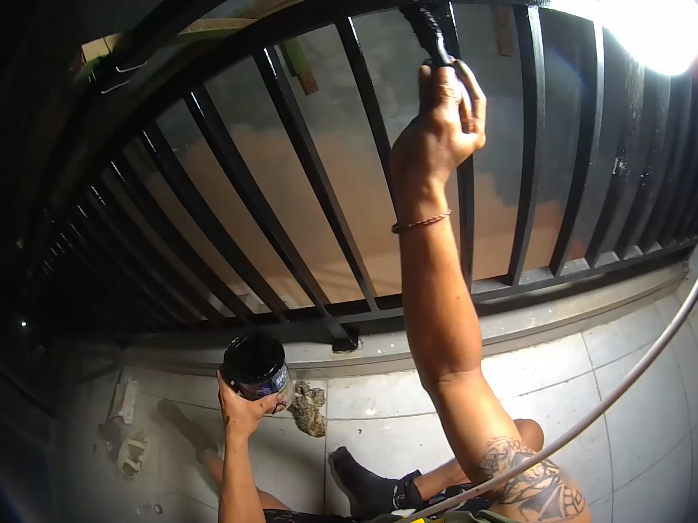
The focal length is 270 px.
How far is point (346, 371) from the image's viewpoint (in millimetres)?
758

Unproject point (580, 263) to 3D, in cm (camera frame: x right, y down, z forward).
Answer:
(51.8, -0.1, 43.9)

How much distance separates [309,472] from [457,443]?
0.605m

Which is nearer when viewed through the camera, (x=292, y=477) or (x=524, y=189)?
(x=524, y=189)

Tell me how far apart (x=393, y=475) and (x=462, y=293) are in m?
0.572

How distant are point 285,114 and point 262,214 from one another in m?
0.165

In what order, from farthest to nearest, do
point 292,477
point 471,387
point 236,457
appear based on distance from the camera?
point 292,477 → point 236,457 → point 471,387

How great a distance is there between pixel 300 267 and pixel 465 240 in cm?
29.0

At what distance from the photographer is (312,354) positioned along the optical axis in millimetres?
696

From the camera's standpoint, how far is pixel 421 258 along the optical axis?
0.245 m

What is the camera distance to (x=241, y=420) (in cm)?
33.4

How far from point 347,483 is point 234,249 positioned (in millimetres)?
627

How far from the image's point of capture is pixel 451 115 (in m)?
0.188

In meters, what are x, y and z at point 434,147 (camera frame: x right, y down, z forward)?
(0.068, -0.094, 0.198)

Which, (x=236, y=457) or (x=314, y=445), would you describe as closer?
(x=236, y=457)

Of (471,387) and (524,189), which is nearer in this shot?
(471,387)

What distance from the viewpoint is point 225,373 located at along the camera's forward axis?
0.369 meters

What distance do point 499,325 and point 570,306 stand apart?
0.215 meters

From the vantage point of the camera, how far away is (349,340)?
0.655 m

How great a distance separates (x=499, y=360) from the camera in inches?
24.83

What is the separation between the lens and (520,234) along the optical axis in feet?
1.296

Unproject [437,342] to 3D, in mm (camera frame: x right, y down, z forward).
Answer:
(92, 85, 260)

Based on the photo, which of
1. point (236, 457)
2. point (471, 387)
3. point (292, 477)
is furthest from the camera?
point (292, 477)
